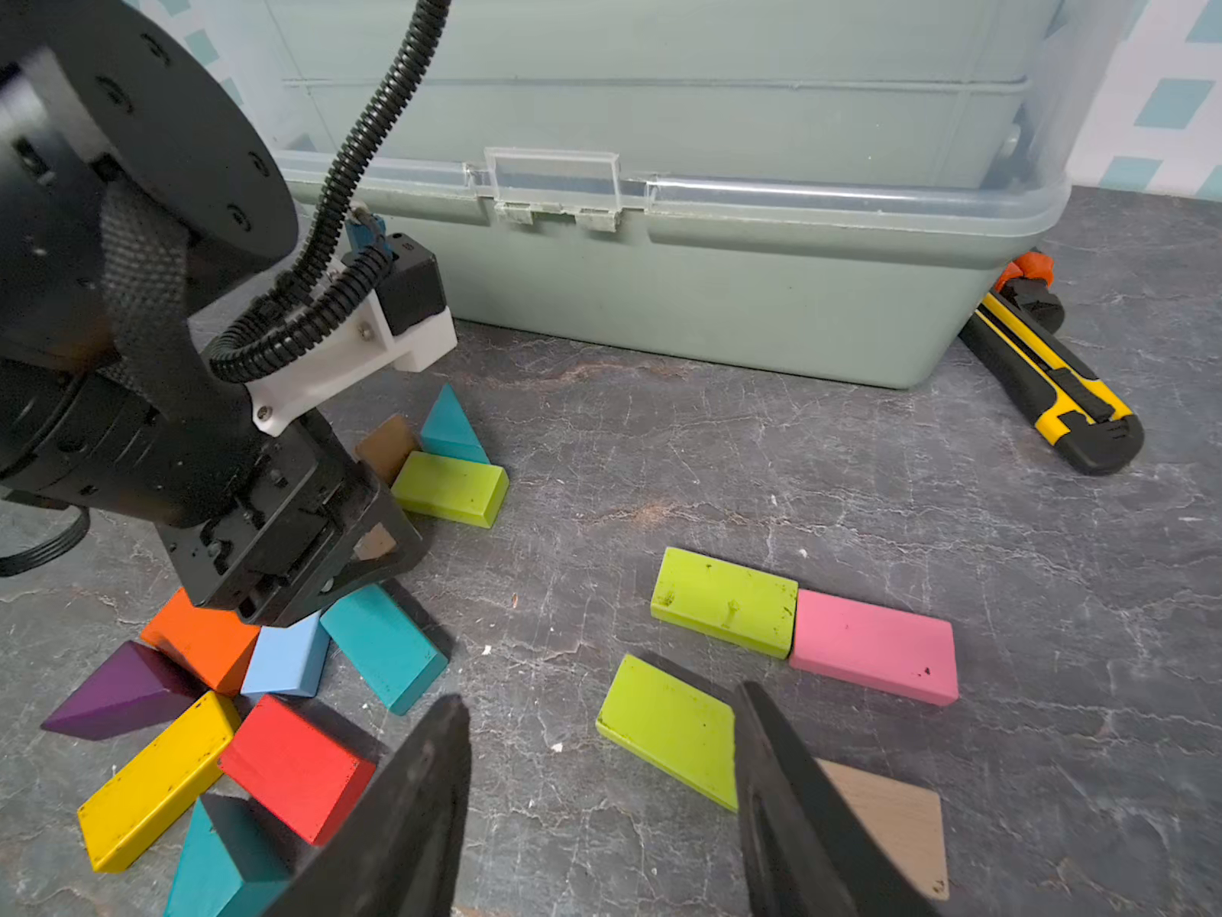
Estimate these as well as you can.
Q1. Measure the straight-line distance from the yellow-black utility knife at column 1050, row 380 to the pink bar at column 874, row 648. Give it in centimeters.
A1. Just about 18.0 centimeters.

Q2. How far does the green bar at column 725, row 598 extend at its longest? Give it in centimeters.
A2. I'd say 6.1 centimeters.

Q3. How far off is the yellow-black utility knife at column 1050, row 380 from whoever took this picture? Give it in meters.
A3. Depth: 0.272 meters.

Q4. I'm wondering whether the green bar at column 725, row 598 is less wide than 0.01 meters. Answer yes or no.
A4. no

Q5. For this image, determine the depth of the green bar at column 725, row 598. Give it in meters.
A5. About 0.229 meters from the camera.

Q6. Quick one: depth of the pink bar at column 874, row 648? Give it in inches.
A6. Estimated at 8.2 inches.

